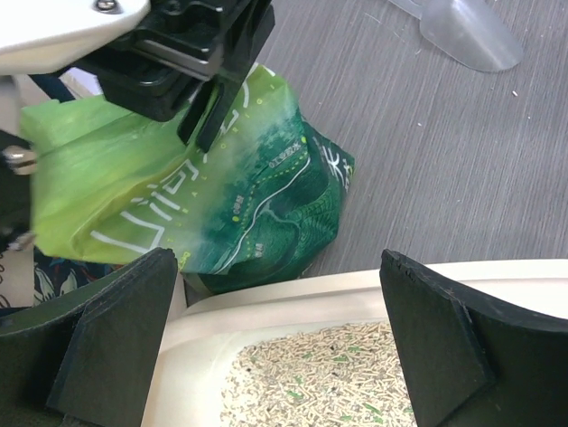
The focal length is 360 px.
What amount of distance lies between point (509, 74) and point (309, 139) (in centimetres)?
24.5

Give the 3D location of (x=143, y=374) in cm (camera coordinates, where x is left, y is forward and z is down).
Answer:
(4.6, 11.4, 5.2)

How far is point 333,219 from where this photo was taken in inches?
11.49

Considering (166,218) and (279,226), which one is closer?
(166,218)

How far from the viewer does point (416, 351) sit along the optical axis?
110mm

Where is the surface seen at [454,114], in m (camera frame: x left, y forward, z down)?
(-0.173, 0.358, -0.100)

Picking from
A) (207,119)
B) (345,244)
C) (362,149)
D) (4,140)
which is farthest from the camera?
(362,149)

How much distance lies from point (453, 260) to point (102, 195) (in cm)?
28.1

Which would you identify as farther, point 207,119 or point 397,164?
point 397,164

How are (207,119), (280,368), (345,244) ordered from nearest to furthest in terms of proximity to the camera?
1. (207,119)
2. (280,368)
3. (345,244)

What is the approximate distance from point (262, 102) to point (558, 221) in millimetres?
266

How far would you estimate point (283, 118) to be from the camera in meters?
0.257

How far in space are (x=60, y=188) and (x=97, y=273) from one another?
109 mm

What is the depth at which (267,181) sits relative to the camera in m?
0.263

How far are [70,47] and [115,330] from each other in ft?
0.234

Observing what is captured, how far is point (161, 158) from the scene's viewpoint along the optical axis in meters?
0.221

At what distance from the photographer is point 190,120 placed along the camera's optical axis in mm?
214

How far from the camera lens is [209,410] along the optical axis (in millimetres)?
308

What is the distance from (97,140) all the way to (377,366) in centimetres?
26.7

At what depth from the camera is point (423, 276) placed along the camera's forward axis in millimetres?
108

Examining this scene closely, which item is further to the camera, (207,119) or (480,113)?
(480,113)

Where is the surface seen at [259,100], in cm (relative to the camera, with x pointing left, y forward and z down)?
(1.8, 25.5, -8.1)

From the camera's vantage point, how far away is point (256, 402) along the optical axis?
0.303 metres
